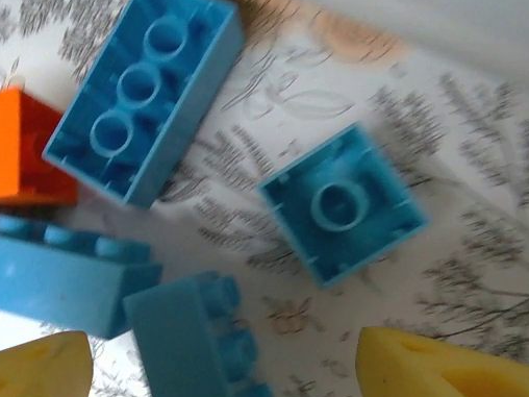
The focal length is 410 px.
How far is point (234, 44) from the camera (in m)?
0.13
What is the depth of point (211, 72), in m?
0.12
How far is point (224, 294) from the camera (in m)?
0.10
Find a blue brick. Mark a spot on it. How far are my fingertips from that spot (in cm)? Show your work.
Where the fingertips would meet: pixel (224, 348), depth ≈ 9.3 cm
Blue brick: pixel (155, 78), depth ≈ 11.8 cm
Forward = object depth − fingertip depth = 11.8 − 9.3 = 2.5 cm
Right of the fingertips ≈ -2.0 cm
Down from the fingertips ≈ -6.9 cm
Straight-line distance = √(forward² + right² + down²) = √(2.5² + (-2.0)² + (-6.9)²) = 7.6 cm
